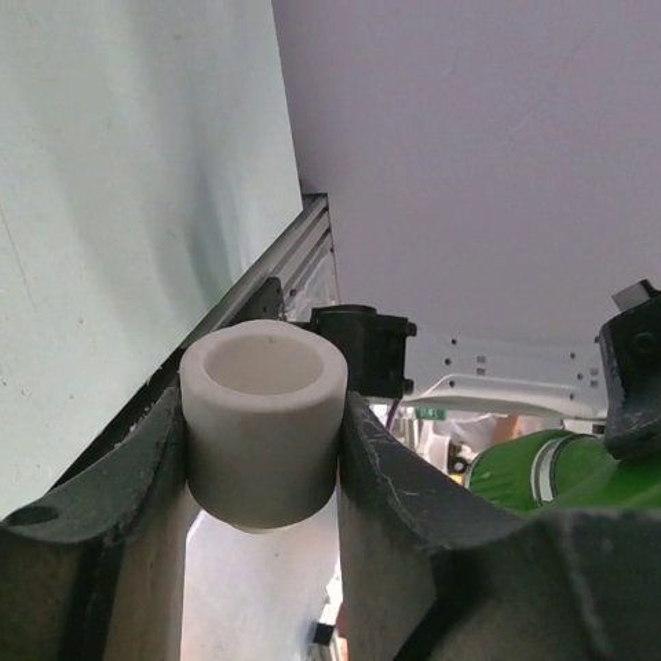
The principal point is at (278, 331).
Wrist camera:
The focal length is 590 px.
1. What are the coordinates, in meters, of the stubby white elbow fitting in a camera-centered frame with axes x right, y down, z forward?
(-0.003, 0.009, 0.130)
